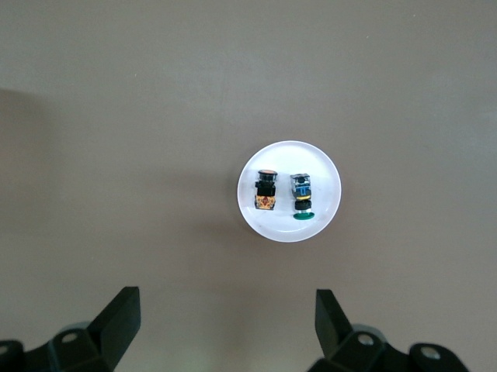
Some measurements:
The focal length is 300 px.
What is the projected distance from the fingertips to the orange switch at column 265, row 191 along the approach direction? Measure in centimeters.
In the pointing direction, the distance still to close between the jaws and the orange switch at column 265, row 191 is 35.8 cm.
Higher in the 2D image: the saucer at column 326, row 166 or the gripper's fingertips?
The saucer at column 326, row 166 is higher in the 2D image.
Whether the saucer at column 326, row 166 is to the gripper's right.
Yes.
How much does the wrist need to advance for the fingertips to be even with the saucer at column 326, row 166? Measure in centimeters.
Measured along the approach axis, the fingertips are short of the saucer at column 326, row 166 by 38.0 cm.
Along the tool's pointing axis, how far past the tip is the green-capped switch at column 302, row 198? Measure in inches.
Depth-wise, along the approach, the green-capped switch at column 302, row 198 lies in front of the fingers by 14.0 in.
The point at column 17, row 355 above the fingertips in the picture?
No.
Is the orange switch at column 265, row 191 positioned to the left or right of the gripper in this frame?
The orange switch at column 265, row 191 lies to the gripper's right.
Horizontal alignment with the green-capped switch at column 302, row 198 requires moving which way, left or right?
With the gripper as reference, the green-capped switch at column 302, row 198 sits to the right.
